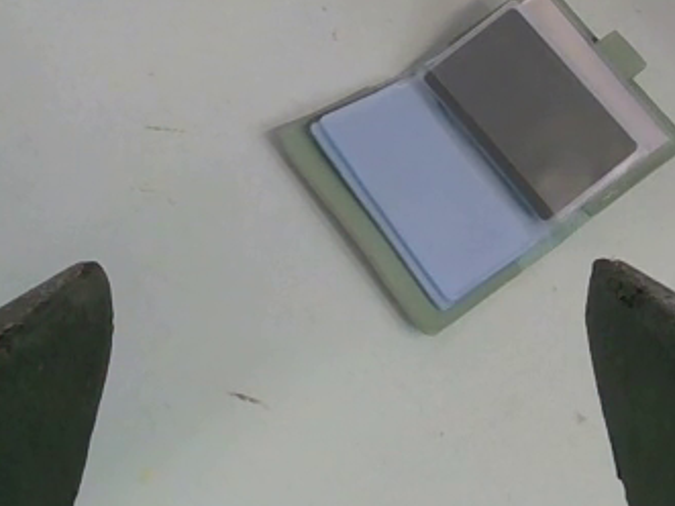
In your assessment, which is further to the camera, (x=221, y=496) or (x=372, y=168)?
(x=372, y=168)

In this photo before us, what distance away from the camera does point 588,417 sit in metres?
0.353

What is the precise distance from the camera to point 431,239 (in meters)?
0.358

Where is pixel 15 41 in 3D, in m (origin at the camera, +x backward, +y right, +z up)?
(-0.351, -0.130, 0.086)

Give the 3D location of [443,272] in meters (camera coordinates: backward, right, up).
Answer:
(-0.355, 0.043, -0.007)

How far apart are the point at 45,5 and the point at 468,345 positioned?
22.4 cm

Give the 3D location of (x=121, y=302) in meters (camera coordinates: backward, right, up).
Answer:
(-0.320, -0.078, -0.017)

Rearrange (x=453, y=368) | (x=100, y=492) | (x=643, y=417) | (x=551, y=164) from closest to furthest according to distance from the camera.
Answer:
(x=643, y=417) < (x=100, y=492) < (x=453, y=368) < (x=551, y=164)

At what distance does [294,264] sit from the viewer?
0.345 meters

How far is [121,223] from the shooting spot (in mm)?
332

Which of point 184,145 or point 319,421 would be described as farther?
point 184,145

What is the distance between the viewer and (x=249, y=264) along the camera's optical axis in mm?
340

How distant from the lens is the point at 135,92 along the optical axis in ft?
1.169

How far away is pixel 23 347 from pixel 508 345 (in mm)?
269

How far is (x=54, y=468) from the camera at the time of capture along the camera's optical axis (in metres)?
0.124

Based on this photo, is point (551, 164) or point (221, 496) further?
point (551, 164)

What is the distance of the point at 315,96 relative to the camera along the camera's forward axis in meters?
0.381

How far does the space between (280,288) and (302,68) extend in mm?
106

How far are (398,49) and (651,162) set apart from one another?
0.410 ft

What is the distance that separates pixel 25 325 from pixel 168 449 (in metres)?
0.199

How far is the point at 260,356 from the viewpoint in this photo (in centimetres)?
32.6

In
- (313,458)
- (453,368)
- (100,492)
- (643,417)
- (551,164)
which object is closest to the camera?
(643,417)
